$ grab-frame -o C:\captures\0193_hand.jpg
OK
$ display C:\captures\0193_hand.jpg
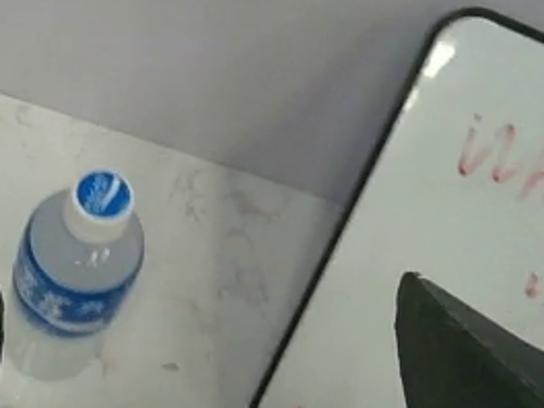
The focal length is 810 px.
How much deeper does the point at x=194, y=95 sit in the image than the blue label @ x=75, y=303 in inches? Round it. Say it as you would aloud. Seven inches
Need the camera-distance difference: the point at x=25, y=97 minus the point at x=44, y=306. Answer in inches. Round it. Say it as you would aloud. Eight inches
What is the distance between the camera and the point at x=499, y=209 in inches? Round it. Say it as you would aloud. Nineteen inches
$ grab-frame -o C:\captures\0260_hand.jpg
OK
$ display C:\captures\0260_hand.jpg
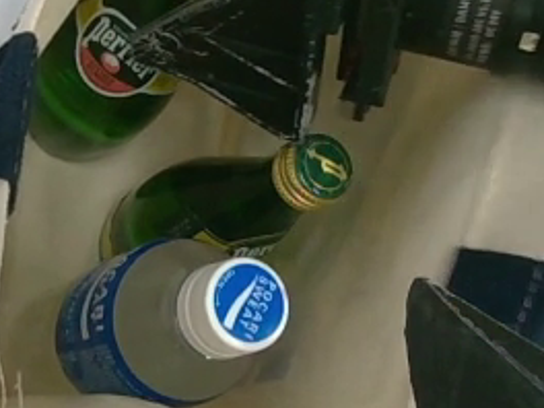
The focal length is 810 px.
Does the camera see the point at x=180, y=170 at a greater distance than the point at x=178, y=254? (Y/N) Y
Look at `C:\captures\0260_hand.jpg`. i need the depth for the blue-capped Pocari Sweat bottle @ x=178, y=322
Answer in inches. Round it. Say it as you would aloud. Ten inches
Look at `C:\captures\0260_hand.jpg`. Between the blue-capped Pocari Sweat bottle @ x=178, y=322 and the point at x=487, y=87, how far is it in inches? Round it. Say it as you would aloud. Six inches
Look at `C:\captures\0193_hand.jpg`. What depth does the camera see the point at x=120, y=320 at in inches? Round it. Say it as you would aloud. Twenty-two inches
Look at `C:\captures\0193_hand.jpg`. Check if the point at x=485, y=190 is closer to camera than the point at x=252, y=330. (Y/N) Y
